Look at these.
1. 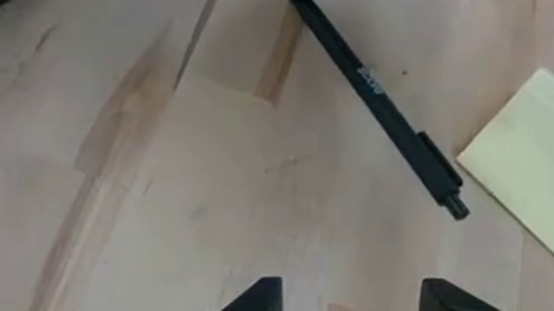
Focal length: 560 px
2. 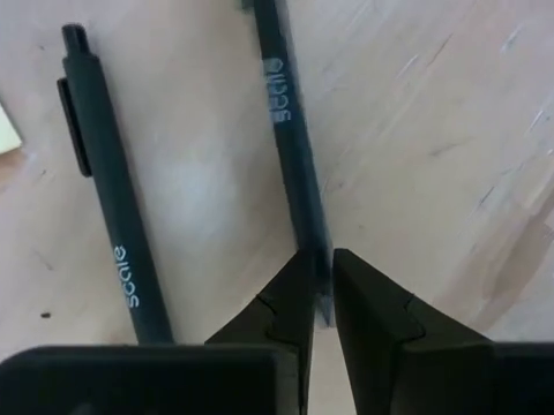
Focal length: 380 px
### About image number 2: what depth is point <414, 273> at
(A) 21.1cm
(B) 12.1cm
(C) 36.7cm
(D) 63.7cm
(B) 12.1cm

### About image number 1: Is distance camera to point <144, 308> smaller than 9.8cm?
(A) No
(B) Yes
(A) No

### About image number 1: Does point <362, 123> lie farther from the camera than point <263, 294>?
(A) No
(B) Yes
(B) Yes

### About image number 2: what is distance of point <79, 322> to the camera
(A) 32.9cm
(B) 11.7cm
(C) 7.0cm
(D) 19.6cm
(B) 11.7cm

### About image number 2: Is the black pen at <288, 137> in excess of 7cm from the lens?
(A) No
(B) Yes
(B) Yes

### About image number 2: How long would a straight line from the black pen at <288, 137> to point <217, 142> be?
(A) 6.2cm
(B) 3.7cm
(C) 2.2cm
(C) 2.2cm

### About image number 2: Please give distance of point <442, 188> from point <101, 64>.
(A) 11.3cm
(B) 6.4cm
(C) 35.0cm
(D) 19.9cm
(A) 11.3cm

